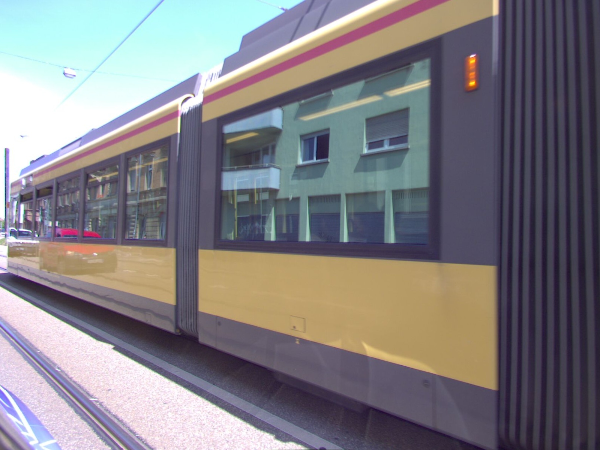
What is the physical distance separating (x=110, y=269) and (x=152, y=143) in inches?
81.2

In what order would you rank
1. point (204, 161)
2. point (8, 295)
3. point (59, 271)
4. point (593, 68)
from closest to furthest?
point (593, 68) → point (204, 161) → point (59, 271) → point (8, 295)

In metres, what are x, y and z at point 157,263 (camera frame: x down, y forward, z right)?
(0.45, 4.54, -1.70)

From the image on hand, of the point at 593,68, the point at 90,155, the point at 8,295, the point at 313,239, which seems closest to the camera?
the point at 593,68

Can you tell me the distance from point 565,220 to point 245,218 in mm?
2411

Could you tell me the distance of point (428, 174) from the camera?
2.26 meters

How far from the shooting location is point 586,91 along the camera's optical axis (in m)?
1.65

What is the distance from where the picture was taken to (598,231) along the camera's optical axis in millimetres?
1608

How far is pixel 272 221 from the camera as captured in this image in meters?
3.18

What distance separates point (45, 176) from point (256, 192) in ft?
24.5

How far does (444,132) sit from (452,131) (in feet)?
0.28

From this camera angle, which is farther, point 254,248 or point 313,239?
point 254,248

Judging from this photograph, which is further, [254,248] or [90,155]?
[90,155]

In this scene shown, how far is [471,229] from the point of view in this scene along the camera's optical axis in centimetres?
206

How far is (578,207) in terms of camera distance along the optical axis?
5.48ft

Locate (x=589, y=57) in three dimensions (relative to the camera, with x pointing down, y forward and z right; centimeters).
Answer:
(-74, 166, 132)

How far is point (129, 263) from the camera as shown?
5147 millimetres

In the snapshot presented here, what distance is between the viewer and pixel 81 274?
658 cm

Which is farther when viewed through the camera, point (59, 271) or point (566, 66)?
point (59, 271)

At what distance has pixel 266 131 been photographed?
3.20 m

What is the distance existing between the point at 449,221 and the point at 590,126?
0.78 metres

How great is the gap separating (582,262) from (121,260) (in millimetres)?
5285

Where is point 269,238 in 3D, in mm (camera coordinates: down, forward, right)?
(109, 3151, -254)
